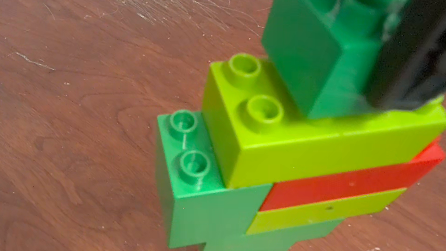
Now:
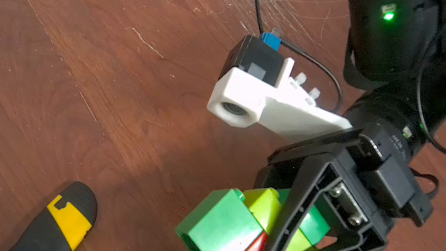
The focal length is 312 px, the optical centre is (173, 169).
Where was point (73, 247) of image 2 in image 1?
out of view
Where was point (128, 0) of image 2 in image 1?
[10, 29]
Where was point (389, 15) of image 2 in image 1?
moved
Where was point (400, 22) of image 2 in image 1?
moved
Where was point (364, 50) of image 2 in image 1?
moved
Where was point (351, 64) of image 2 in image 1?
moved
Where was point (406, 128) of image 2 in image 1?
moved
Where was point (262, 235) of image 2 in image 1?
moved
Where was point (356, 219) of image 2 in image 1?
moved
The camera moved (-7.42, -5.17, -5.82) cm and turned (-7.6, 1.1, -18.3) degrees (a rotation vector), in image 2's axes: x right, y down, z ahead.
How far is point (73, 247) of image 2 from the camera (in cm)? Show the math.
Same point in image 1: out of view, so can't triangulate
Estimated depth ≈ 24.1 cm
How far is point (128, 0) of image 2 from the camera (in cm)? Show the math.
Same point in image 1: (10, 29)
Lens distortion: small, but non-square pixels can throw off triangulation
Estimated depth ≈ 38.6 cm
